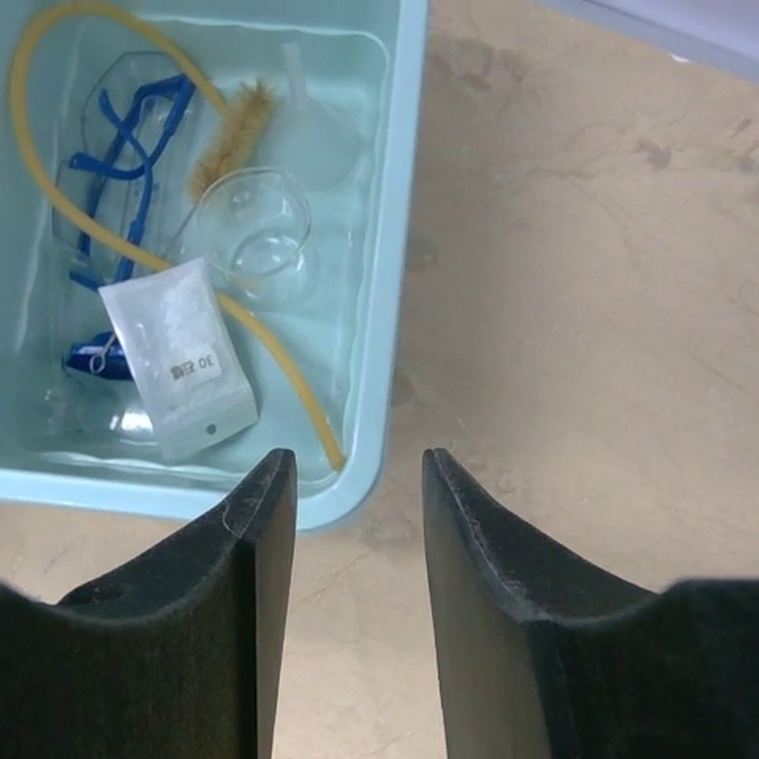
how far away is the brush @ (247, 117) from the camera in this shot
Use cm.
40.6

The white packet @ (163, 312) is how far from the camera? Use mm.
361

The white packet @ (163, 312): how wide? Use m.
0.054

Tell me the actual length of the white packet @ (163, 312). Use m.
0.096

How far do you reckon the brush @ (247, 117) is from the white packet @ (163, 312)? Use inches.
5.3

